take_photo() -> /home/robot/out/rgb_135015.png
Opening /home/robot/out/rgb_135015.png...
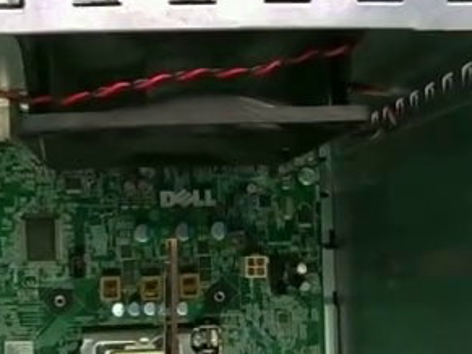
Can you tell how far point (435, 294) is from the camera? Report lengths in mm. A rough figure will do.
223
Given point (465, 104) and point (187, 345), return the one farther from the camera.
point (187, 345)
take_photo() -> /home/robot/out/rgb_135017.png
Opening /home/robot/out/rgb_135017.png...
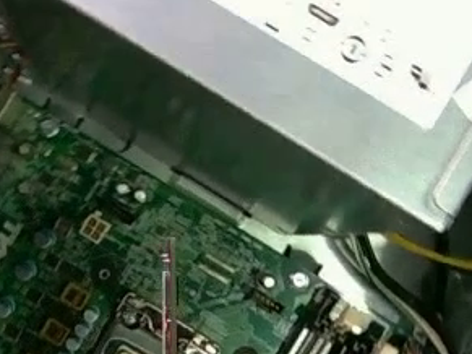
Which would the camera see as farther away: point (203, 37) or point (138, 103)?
point (138, 103)
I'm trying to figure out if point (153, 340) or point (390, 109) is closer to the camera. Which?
point (390, 109)
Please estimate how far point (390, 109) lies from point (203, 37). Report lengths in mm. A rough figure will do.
47
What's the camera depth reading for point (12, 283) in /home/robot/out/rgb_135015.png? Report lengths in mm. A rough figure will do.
286
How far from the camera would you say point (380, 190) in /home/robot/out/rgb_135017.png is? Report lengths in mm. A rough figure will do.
159
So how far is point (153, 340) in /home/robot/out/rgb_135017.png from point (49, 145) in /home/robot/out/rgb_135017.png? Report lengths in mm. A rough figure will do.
99
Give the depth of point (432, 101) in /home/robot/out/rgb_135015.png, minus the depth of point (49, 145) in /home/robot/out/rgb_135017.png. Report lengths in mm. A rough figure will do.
-60
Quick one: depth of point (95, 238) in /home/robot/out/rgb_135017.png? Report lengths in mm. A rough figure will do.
276
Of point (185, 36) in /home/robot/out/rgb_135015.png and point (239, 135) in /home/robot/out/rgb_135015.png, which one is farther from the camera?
point (239, 135) in /home/robot/out/rgb_135015.png
